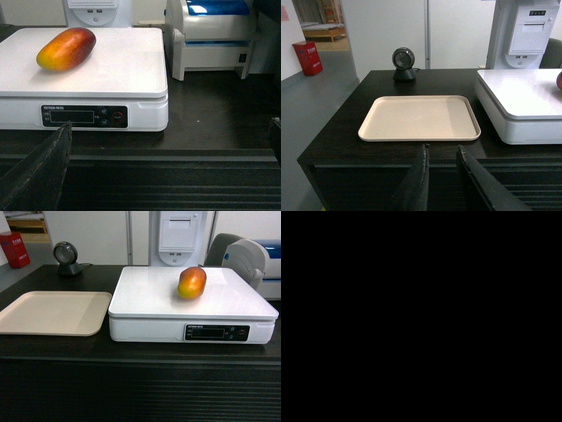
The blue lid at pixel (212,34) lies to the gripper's right.
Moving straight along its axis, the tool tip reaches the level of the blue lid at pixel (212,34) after 40.1 centimetres.
